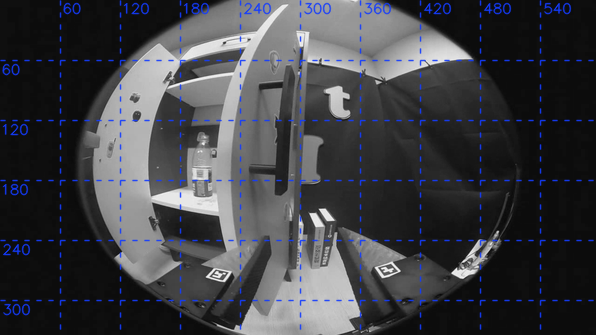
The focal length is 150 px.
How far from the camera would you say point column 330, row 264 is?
0.58 metres

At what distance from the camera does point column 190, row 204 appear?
0.36 metres

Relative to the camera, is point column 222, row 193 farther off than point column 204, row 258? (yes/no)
no

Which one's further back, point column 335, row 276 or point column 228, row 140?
point column 335, row 276

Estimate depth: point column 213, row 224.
0.61 metres

